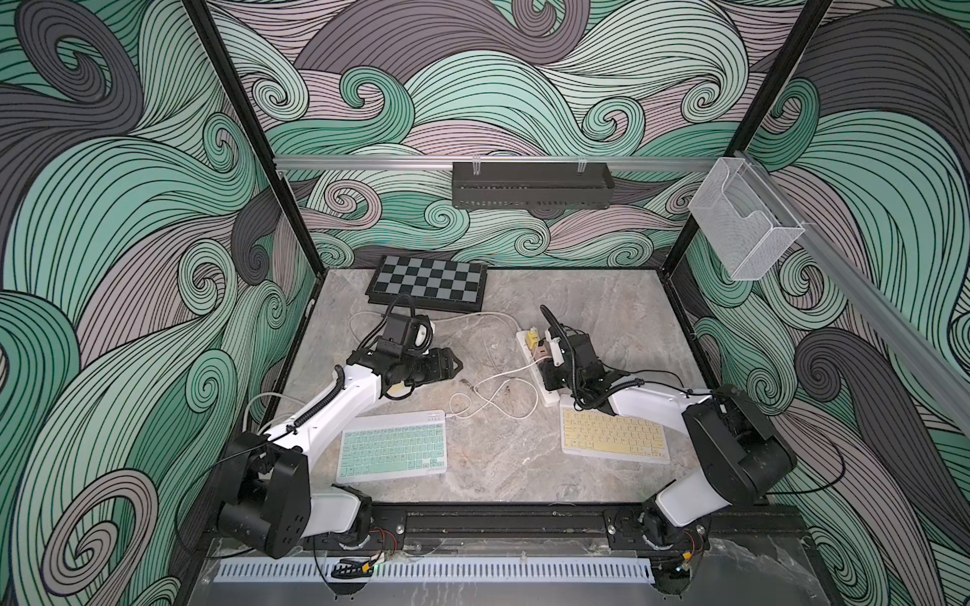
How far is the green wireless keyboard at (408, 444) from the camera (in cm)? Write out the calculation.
Edge pixels: (405, 413), (410, 475)
True span ≈ 14.3 cm
Span in pixels = sqrt((410 - 405)^2 + (475 - 413)^2) = 62 px
Focal length ≈ 370 px
Distance from the camera = focal length * true span / span in pixels = 370 * 14.3 / 62 = 85.3 cm
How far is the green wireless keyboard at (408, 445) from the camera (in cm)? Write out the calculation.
Edge pixels: (370, 448), (447, 442)
True span ≈ 18.0 cm
Span in pixels = sqrt((447 - 370)^2 + (448 - 442)^2) = 77 px
Distance from the camera = focal length * true span / span in pixels = 370 * 18.0 / 77 = 86.5 cm
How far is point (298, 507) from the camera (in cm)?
43.2
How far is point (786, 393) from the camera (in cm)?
80.9
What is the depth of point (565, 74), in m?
0.83
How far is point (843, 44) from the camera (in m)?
0.69
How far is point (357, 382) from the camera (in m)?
0.56
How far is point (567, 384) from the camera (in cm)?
78.4
